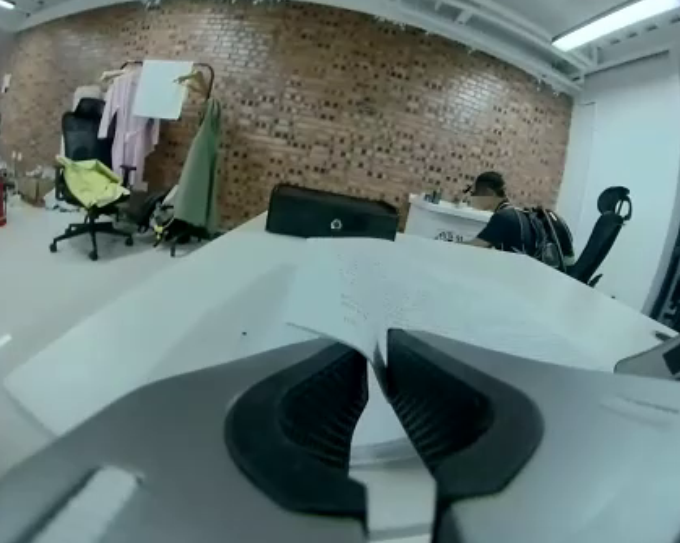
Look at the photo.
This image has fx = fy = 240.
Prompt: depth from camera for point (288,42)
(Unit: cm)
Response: 156.3

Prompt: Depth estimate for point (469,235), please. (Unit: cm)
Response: 184.6

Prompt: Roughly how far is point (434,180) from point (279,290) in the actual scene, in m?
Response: 2.197

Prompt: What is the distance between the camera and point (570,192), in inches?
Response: 74.4

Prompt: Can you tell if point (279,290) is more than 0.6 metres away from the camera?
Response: No.

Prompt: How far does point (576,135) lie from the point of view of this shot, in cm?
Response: 167.1

